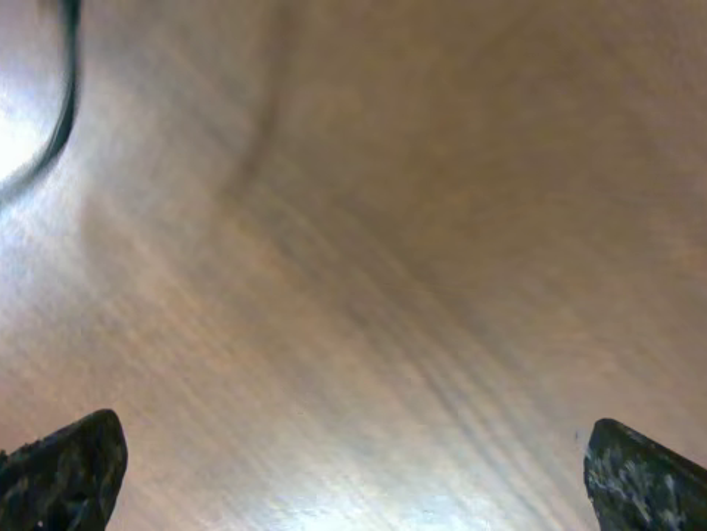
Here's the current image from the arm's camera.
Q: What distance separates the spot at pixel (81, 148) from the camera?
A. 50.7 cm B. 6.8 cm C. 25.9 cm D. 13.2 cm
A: C. 25.9 cm
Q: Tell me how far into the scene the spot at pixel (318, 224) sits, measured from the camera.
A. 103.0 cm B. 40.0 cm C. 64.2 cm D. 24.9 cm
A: D. 24.9 cm
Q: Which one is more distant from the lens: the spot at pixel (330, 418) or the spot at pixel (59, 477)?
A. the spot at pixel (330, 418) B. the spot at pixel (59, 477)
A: A. the spot at pixel (330, 418)
